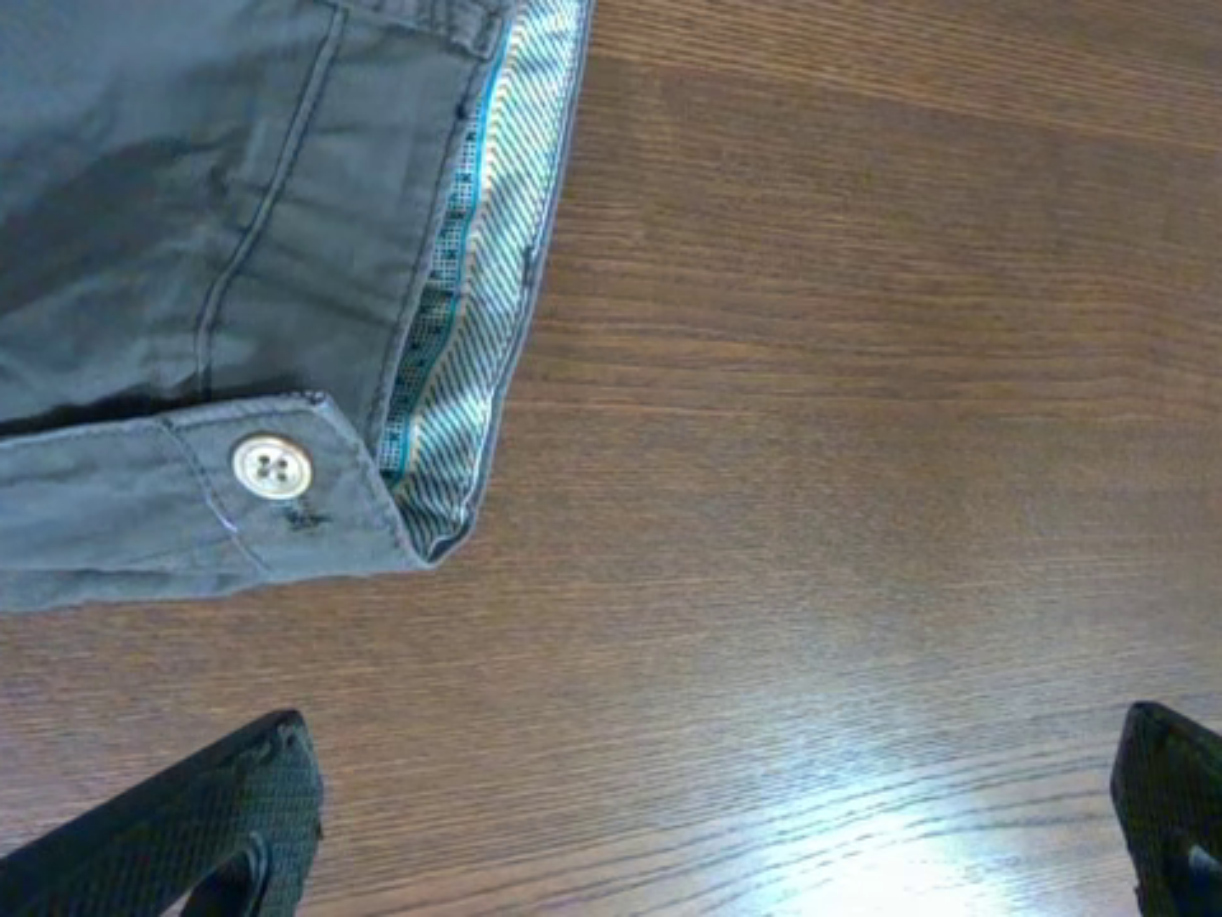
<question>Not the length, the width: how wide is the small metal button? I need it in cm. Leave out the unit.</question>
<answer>1.6</answer>
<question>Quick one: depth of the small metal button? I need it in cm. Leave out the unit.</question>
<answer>16.7</answer>
